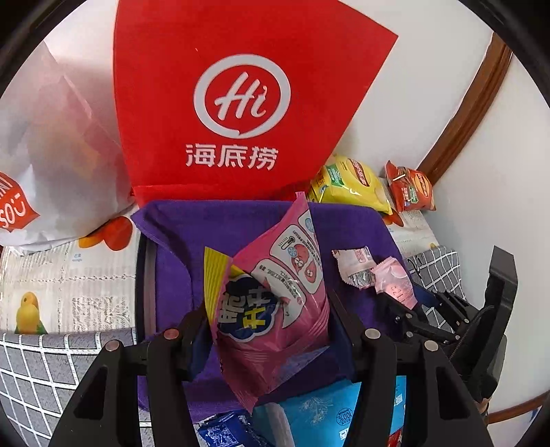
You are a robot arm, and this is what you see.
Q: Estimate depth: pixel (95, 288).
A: 0.167 m
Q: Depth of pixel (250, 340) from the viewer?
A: 0.082 m
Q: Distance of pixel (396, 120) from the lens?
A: 0.350 m
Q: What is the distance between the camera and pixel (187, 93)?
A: 0.133 m
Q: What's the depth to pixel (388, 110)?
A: 0.327 m
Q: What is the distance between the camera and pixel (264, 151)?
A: 0.207 m
